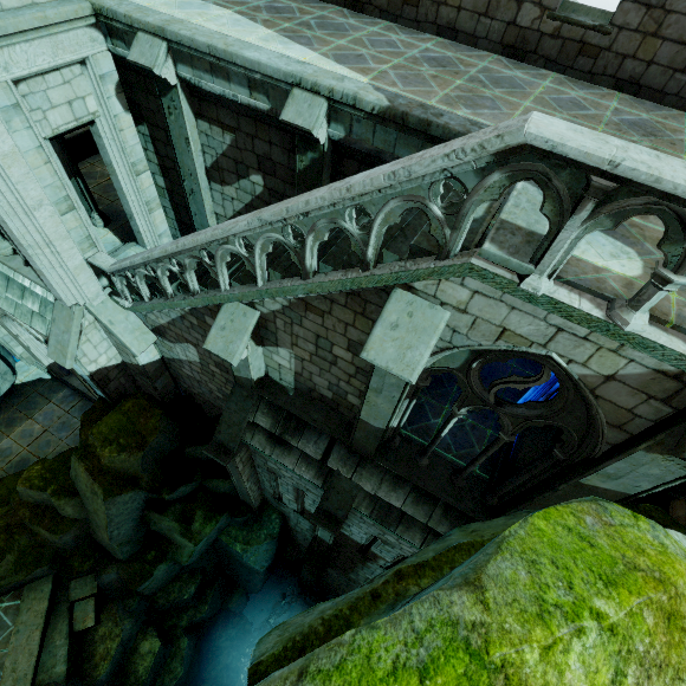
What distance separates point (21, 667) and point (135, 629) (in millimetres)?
2960

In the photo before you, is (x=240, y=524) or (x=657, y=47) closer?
(x=657, y=47)

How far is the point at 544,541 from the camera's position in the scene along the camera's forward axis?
2962 mm

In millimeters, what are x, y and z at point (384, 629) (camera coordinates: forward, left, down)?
(2341, -266, 1814)

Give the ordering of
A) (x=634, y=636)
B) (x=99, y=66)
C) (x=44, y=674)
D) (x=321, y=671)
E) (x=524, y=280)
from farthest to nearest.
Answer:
(x=44, y=674)
(x=99, y=66)
(x=524, y=280)
(x=634, y=636)
(x=321, y=671)

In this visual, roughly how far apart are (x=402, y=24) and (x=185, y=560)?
16254mm

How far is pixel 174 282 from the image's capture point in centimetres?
890

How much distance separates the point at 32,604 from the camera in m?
11.8

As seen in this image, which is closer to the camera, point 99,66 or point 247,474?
point 99,66

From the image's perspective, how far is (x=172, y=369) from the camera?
12.4 m

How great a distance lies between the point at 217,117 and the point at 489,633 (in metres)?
9.02

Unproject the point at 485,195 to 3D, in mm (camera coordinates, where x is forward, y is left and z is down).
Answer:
(3510, -1317, -1354)

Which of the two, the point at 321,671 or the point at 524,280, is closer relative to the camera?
the point at 321,671

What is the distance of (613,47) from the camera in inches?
268

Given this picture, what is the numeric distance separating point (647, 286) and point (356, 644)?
12.0ft

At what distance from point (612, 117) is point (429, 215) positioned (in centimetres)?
503

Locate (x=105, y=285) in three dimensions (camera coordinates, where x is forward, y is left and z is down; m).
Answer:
(10.02, 6.19, -1.49)

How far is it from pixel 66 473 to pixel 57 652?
218 inches

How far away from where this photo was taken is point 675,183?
264 centimetres

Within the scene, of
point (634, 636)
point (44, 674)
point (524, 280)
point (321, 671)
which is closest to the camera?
point (321, 671)

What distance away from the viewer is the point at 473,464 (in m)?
7.01

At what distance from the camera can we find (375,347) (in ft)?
15.4

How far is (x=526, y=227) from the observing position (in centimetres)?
409
